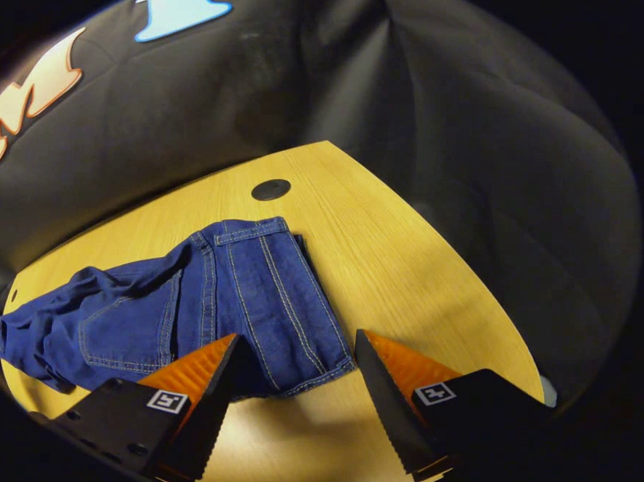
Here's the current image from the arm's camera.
Estimate the camera's range to the surface at x=332, y=303. In inches, please.
Answer:
I'd say 6.9 in.
Depth-wise, which is further back, the waist at x=258, y=281 or the surface at x=143, y=233?
Answer:
It would be the surface at x=143, y=233.
I'd like the distance from the camera to the surface at x=321, y=92. In inches, please.
Answer:
Roughly 14.2 in from the viewpoint.
Would you say the surface at x=481, y=292 is behind the surface at x=153, y=363, depth-wise, from the camera's view? Reply YES or NO.
Answer:
YES
What's the camera-distance offset of the surface at x=315, y=129 beyond the surface at x=153, y=286? In inches, please.
Answer:
About 9.3 in further away.
